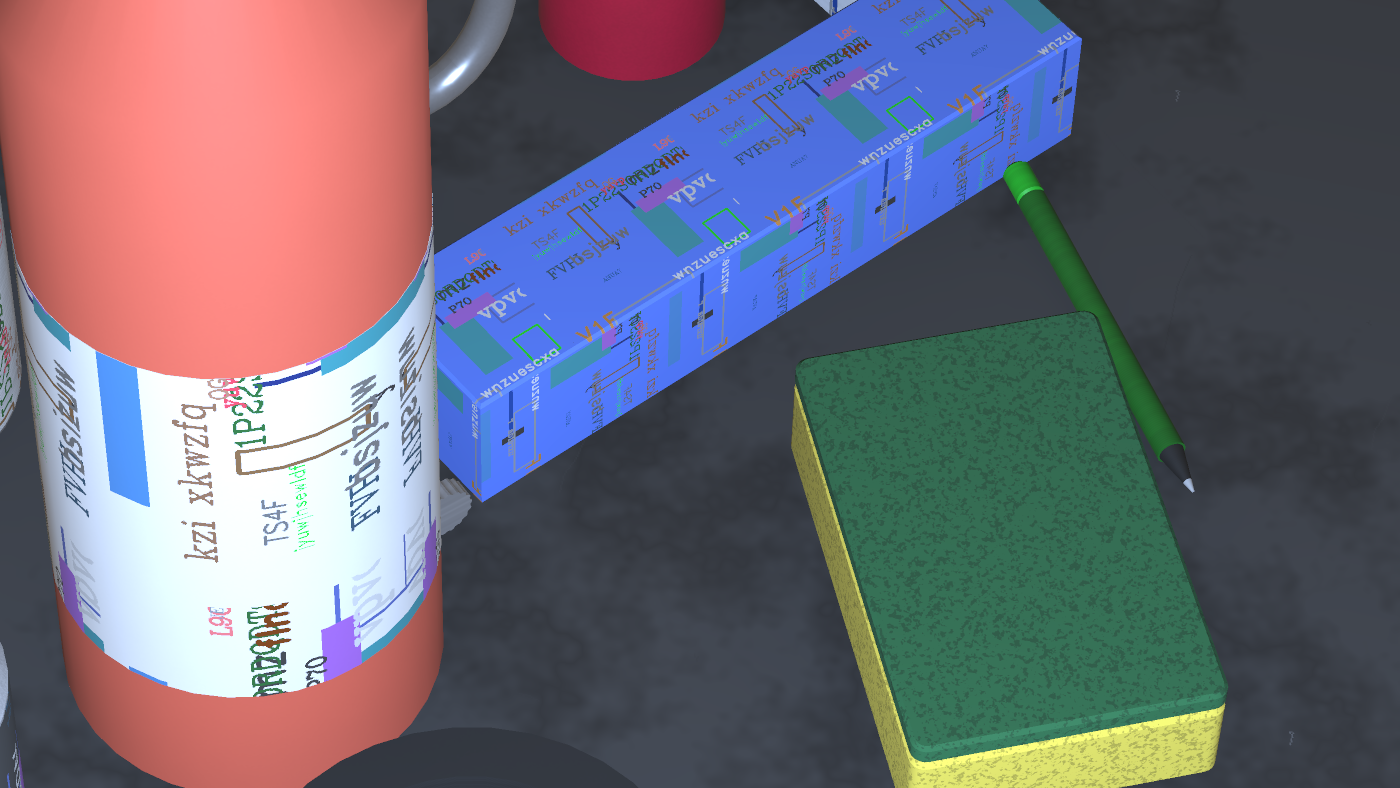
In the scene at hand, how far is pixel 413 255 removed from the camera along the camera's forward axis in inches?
44.31

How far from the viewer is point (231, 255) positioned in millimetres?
1083

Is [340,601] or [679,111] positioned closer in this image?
[340,601]

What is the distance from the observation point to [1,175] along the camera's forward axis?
4.418ft

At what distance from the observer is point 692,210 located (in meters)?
1.296

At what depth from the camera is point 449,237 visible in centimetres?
133.8

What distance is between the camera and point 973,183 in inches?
52.94

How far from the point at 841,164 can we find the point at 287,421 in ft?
0.724

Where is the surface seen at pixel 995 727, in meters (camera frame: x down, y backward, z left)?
(0.074, -1.214, -0.066)

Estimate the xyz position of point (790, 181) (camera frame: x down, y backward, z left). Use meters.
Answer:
(-0.051, -1.302, -0.022)

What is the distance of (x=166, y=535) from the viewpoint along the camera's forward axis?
3.807 feet

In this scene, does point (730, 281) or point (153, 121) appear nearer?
point (153, 121)

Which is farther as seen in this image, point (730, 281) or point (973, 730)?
point (730, 281)

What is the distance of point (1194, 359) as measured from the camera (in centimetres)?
132.0

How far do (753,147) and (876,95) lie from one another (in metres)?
0.034

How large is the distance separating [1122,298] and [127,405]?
0.989ft

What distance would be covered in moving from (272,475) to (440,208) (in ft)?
0.694
